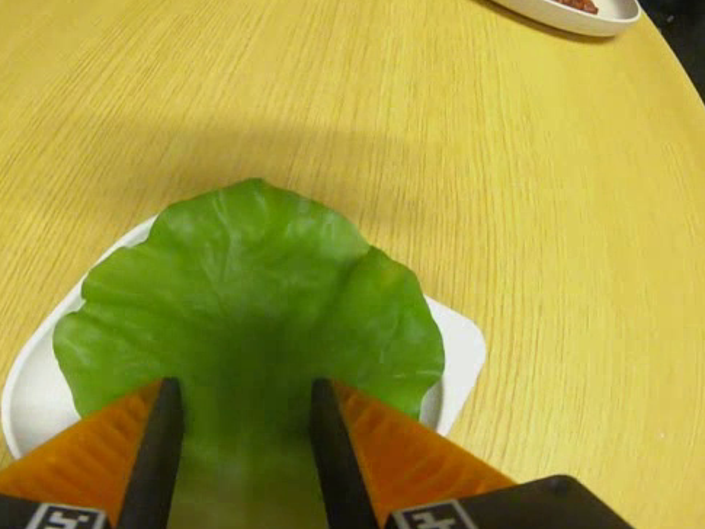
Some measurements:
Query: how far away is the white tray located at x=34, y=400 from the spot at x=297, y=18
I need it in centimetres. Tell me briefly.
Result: 29.0 cm
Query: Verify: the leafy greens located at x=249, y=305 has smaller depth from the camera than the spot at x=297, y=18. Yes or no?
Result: Yes
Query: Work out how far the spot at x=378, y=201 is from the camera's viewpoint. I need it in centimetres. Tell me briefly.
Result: Close to 21.6 cm.
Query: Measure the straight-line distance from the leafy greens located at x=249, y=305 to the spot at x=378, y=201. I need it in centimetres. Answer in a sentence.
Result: That's roughly 9.0 cm.
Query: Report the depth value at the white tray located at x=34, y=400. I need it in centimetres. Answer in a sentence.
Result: The depth is 13.4 cm.
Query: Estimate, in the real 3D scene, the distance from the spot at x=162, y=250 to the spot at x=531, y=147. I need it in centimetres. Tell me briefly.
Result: Somewhere around 20.2 cm.
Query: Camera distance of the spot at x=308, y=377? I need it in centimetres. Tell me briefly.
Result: Looks like 15.1 cm.
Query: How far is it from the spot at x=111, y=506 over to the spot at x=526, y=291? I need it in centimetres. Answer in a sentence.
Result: That's roughly 18.5 cm.
